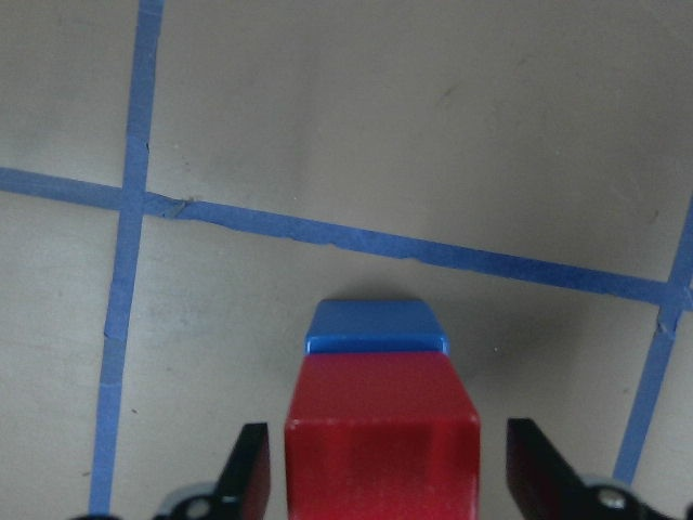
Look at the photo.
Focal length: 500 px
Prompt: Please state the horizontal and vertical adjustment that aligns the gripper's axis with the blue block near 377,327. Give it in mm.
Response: left 2 millimetres, then up 31 millimetres

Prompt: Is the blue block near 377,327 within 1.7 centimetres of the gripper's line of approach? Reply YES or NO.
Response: NO

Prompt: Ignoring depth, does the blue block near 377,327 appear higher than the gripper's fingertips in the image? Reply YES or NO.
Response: YES

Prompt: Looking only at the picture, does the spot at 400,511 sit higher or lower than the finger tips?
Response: lower

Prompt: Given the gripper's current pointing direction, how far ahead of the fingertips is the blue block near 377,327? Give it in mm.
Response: 24 millimetres

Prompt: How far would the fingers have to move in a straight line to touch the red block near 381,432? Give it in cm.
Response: 3.4 centimetres

